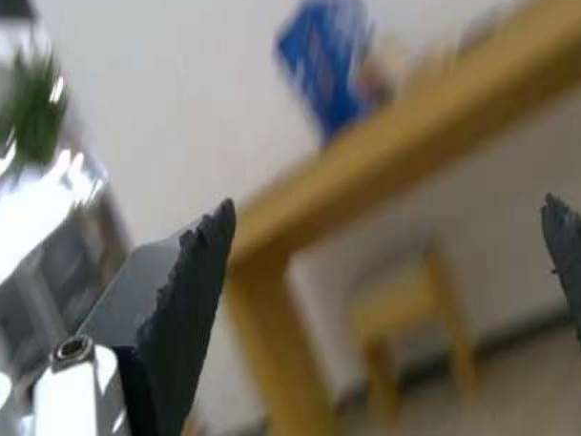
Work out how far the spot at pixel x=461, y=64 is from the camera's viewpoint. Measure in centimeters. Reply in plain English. Looking through the camera, the spot at pixel x=461, y=64 is about 110.3 centimeters away.
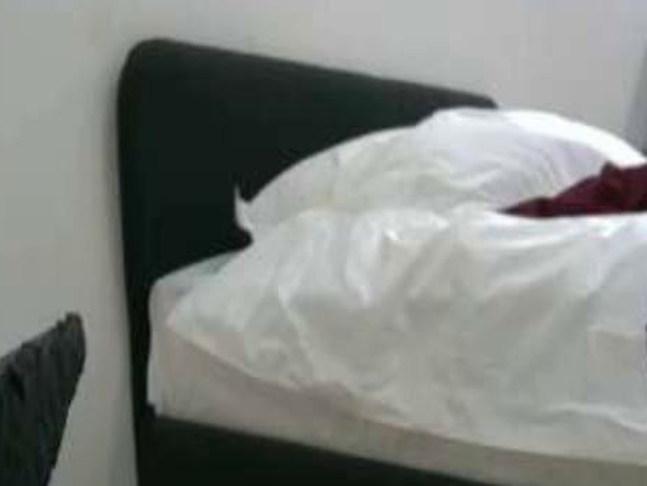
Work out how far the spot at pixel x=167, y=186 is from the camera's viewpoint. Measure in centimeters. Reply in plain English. Looking through the camera, the spot at pixel x=167, y=186 is about 123.6 centimeters away.
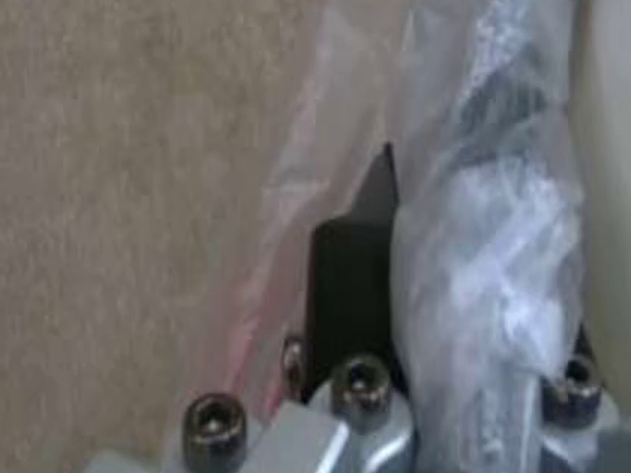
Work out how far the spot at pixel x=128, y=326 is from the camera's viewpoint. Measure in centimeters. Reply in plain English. Looking through the camera, the spot at pixel x=128, y=326 is about 47.1 centimeters away.
